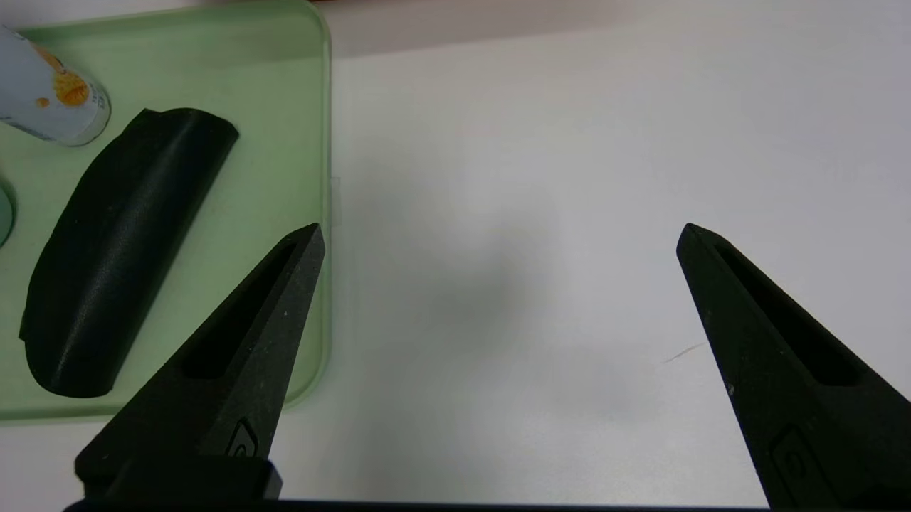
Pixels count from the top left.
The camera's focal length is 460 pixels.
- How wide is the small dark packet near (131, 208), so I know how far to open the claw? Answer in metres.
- around 0.07 metres
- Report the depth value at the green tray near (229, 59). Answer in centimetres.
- around 32 centimetres
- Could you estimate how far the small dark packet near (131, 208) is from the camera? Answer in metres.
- around 0.26 metres
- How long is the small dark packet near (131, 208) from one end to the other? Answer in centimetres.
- around 17 centimetres
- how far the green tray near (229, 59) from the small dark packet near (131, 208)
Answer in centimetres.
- around 13 centimetres
